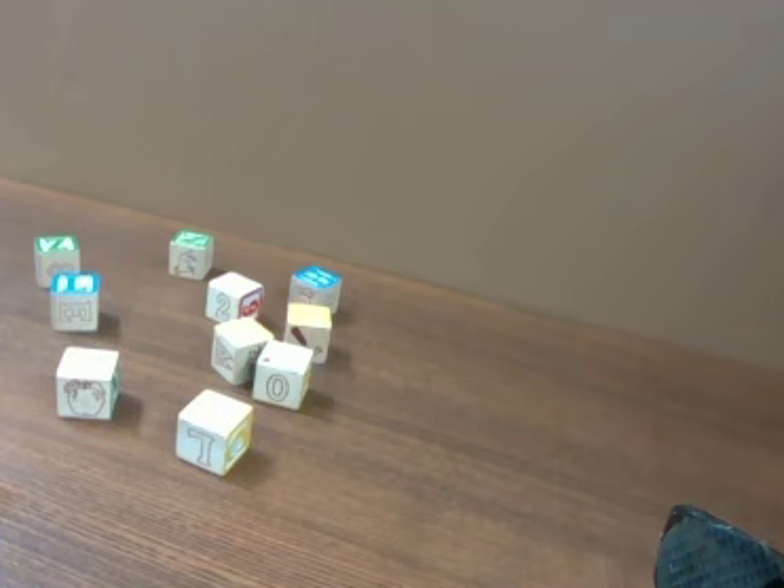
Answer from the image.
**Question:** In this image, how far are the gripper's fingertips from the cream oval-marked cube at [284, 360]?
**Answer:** 0.329 m

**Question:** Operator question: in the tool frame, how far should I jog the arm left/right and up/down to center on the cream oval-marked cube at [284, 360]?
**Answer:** left 0.029 m; down 0.146 m

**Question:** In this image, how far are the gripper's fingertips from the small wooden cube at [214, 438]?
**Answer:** 0.272 m

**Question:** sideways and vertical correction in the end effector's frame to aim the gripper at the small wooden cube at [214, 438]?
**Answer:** left 0.060 m; down 0.149 m

